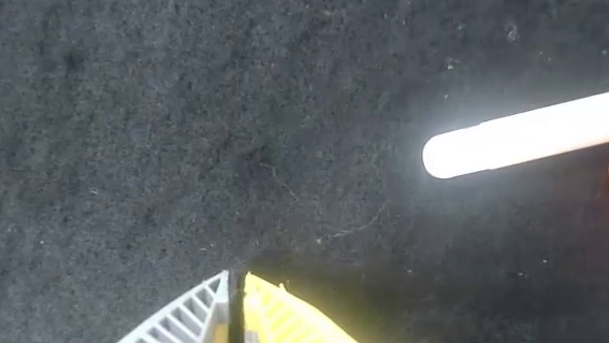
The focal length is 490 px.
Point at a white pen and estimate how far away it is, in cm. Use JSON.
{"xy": [534, 134], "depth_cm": 13.9}
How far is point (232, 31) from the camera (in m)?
0.151
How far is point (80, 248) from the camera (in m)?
0.153
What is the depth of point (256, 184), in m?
0.149
